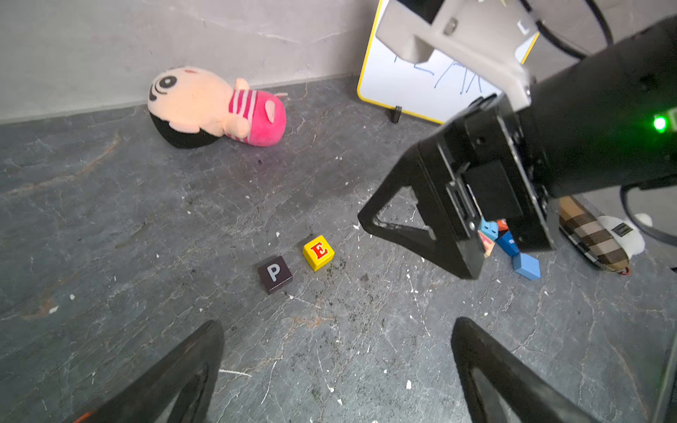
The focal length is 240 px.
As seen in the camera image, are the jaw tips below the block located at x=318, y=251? Yes.
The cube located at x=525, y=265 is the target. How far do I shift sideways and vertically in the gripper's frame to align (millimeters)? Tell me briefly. You'd move 284 mm right and 154 mm down.
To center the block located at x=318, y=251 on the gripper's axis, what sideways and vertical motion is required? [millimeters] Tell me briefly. Shift 24 mm left and 95 mm down.
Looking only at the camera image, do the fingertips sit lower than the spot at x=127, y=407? No.
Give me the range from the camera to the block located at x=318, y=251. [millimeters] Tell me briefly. Looks like 291 mm.
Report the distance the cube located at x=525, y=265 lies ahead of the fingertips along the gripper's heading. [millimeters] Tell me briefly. 216 mm ahead.
